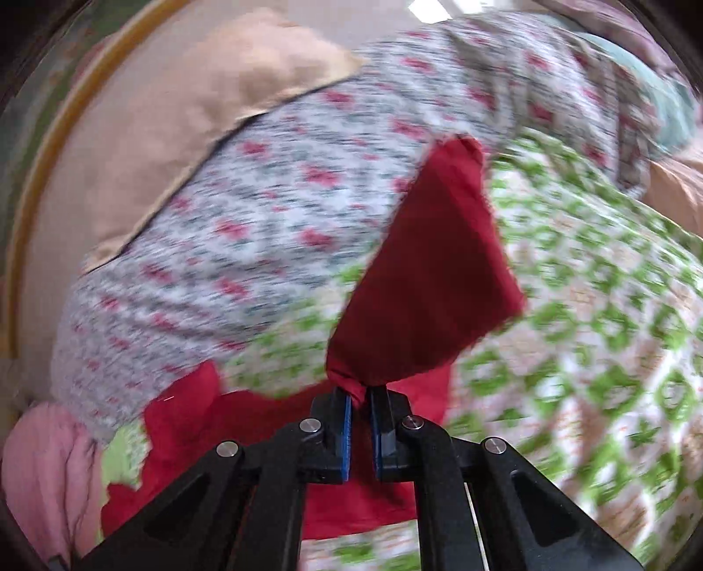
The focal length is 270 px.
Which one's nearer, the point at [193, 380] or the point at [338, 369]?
the point at [338, 369]
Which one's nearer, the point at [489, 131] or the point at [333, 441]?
the point at [333, 441]
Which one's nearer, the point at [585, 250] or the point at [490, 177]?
the point at [585, 250]
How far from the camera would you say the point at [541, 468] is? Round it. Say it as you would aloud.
thirteen centimetres
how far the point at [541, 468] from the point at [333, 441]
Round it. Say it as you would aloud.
sixteen centimetres
